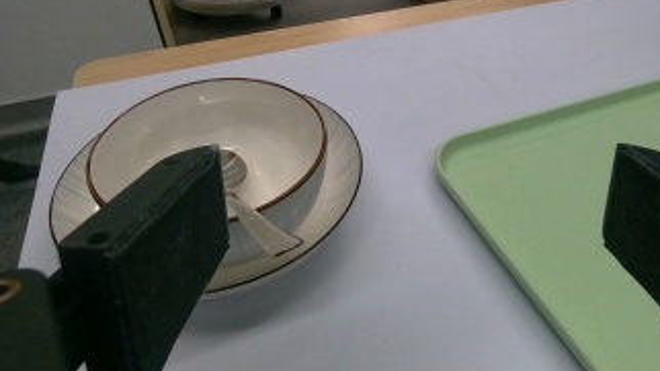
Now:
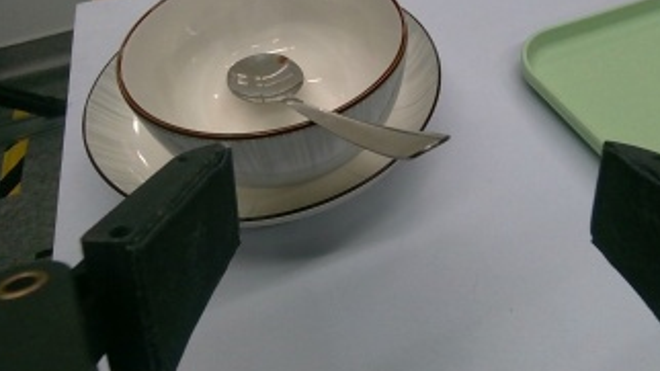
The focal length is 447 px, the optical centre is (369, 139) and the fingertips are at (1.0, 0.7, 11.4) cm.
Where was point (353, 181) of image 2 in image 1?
[279, 262]
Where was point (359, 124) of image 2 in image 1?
[267, 224]
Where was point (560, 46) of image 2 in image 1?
[471, 149]
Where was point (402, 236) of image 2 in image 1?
[320, 312]
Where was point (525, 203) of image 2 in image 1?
[428, 286]
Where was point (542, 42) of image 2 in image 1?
[455, 145]
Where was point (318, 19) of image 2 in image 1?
[262, 124]
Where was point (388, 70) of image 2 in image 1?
[308, 172]
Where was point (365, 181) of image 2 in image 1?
[288, 263]
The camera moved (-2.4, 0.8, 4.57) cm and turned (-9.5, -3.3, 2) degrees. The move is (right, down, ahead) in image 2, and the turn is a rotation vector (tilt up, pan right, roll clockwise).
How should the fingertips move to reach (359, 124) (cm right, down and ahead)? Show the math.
Match in image 1: (267, 224)
Lens distortion: small
Without the rotation = (267, 224) rotated by (9.5, 3.3, -2) degrees = (297, 151)
Shift in x = 297 − 359 = -62 px
Pixels from centre = 297 − 369 = -72 px
Depth = (focal length × move right − pixels from centre × move ahead) / shift = (447 × (-2.4) − (-72) × 4.57) / (-62) = (-1072.8 − (-329.04)) / (-62) = -743.76 / (-62) = 12.0 cm
Right of the camera = (x − centre x) × depth / focal length = (359 − 369) × 12.0 / 447 = -0.3 cm
Down from the camera = (y − centre y) × depth / focal length = (124 − 139) × 12.0 / 447 = -0.4 cm
From the fingertips = (right, down, depth) − fingertips = (-0.3, -0.4, 12.0) − (1.0, 0.7, 11.4) = (-1.3, -1.1, 0.6) cm
Would the fingertips close on that exact spot? maybe
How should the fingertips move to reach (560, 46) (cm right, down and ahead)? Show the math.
Match in image 1: (471, 149)
Lens distortion: small
Without the rotation = (471, 149) rotated by (9.5, 3.3, -2) degrees = (499, 70)
Shift in x = 499 − 560 = -61 px
Pixels from centre = 499 − 369 = 130 px
Depth = (focal length × move right − pixels from centre × move ahead) / shift = (447 × (-2.4) − 130 × 4.57) / (-61) = (-1072.8 − 594.1) / (-61) = -1666.9 / (-61) = 27.3 cm
Right of the camera = (x − centre x) × depth / focal length = (560 − 369) × 27.3 / 447 = 11.7 cm
Down from the camera = (y − centre y) × depth / focal length = (46 − 139) × 27.3 / 447 = -5.7 cm
From the fingertips = (right, down, depth) − fingertips = (11.7, -5.7, 27.3) − (1.0, 0.7, 11.4) = (10.7, -6.4, 15.9) cm
Would the fingertips close on that exact spot? no
